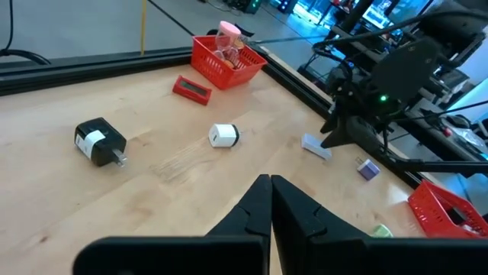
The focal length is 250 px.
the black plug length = 5.7 cm.
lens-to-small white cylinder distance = 35.2 cm.
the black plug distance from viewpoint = 24.1 cm.
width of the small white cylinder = 4.5 cm.
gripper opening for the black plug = 3.8 cm.
